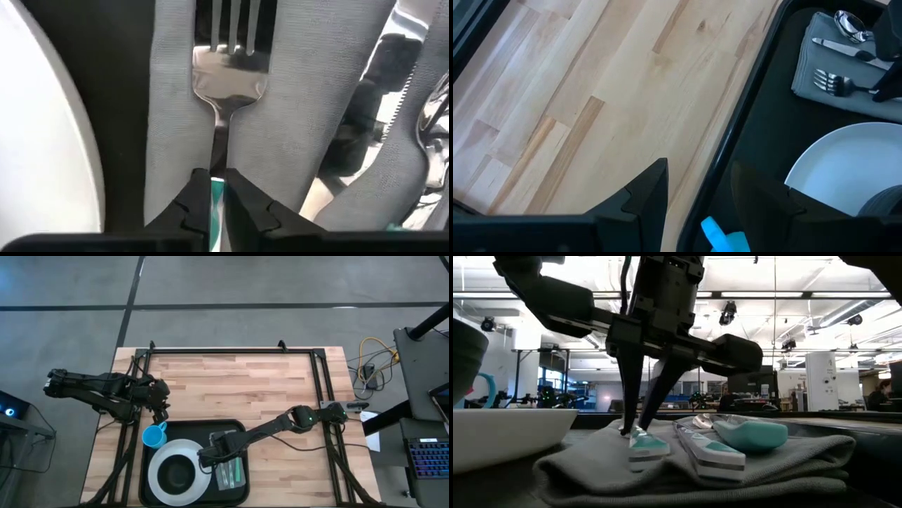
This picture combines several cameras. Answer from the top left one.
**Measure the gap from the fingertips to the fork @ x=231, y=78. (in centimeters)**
roughly 4 cm

